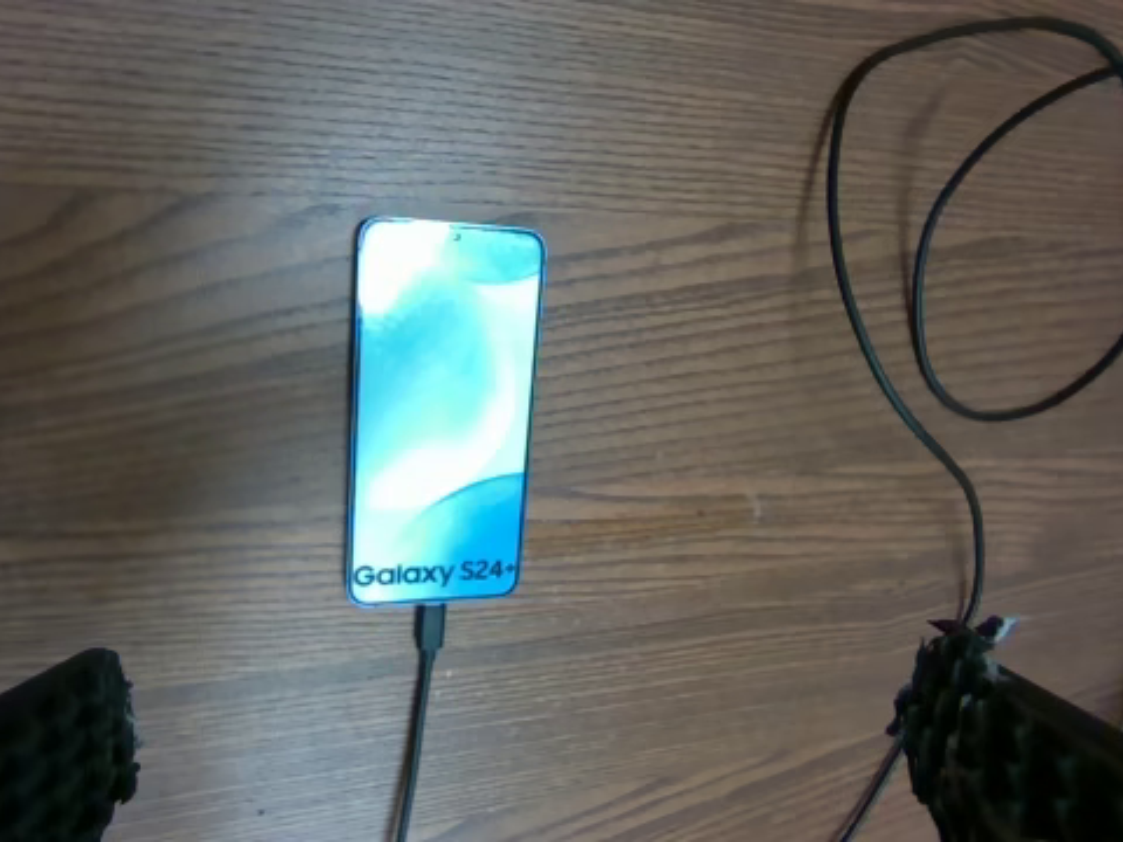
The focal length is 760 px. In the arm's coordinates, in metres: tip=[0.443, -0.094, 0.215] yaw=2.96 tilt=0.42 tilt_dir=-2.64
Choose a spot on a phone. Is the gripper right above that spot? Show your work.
Phone: pixel (445, 272)
Going straight down, the gripper lands at: (312, 401)
Gap right in the image ≈ 0.052 m
Gap up in the image ≈ 0.050 m
Image right, in the arm's axes = (cos(yaw), sin(yaw)) = (cos(2.96), sin(2.96)) = (-0.984, 0.181)
Image up, in the arm's axes = (-sin(yaw), cos(yaw)) = (-0.181, -0.984)
Move = gap right × image right + gap up × image up = 0.052 × (-0.984, 0.181) + 0.050 × (-0.181, -0.984) = (-0.060, -0.040) m
New position = tip + move = (0.443, -0.094) + (-0.060, -0.040) = (0.383, -0.134) m
Distance to move = √((-0.060)² + (-0.040)²) = 0.072 m
Lined up (within 0.02 m)? 0.072 ≥ 0.02, so no
